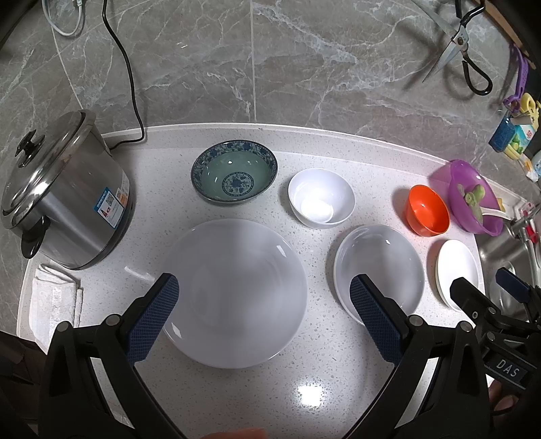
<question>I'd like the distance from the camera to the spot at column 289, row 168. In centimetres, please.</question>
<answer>About 38.2 centimetres</answer>
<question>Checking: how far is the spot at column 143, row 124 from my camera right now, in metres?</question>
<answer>About 0.354 metres</answer>
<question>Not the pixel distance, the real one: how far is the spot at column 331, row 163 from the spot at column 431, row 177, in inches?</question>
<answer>About 11.0 inches</answer>
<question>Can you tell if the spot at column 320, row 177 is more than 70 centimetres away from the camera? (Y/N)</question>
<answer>N</answer>
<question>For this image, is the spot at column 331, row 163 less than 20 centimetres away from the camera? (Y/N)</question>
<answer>N</answer>
